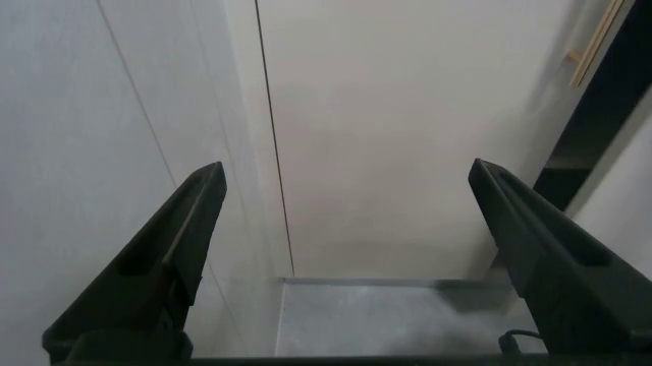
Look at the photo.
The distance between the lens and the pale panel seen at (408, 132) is 44.7 centimetres.
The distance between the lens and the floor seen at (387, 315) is 72.0 centimetres.
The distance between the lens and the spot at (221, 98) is 32.4 centimetres.
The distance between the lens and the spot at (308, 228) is 58.9 centimetres.
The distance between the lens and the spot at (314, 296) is 73.9 centimetres.
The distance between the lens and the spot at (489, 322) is 70.8 centimetres.
